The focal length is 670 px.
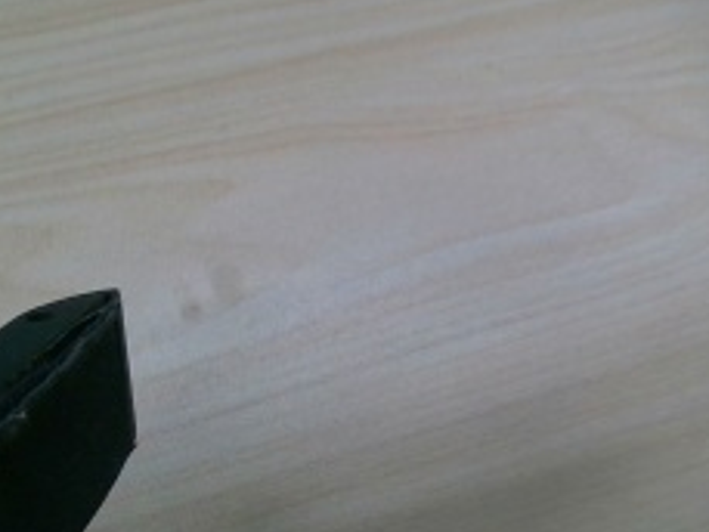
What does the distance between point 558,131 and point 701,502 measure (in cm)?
8.4

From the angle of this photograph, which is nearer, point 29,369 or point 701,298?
point 29,369

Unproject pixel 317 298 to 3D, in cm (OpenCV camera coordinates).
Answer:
(-0.7, 0.7, 13.8)

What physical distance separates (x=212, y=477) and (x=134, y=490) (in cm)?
1.4

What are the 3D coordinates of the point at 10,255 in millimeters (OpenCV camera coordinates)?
(-73, -2, 147)

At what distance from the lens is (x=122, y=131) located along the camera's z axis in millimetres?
160

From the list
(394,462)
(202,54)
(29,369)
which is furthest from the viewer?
(202,54)

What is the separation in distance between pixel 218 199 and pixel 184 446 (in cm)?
5.4

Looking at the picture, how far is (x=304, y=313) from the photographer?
5.40 inches

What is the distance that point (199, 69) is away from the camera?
0.548 feet

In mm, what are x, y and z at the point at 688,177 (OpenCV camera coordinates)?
(75, -20, 146)

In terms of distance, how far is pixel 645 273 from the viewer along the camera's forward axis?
0.136 meters

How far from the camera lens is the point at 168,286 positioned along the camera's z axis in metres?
0.142

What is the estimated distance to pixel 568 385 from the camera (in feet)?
0.417

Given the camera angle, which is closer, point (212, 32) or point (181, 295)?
point (181, 295)

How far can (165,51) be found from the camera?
0.170 meters

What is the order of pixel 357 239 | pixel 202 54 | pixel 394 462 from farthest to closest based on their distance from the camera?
1. pixel 202 54
2. pixel 357 239
3. pixel 394 462

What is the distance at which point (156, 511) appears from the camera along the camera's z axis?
12.2 cm

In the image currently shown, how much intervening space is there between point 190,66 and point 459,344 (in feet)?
0.312

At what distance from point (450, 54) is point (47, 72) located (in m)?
0.098

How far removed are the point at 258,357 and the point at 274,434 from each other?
1.6 cm

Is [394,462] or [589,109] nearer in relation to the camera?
[394,462]

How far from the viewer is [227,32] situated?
17.2 cm
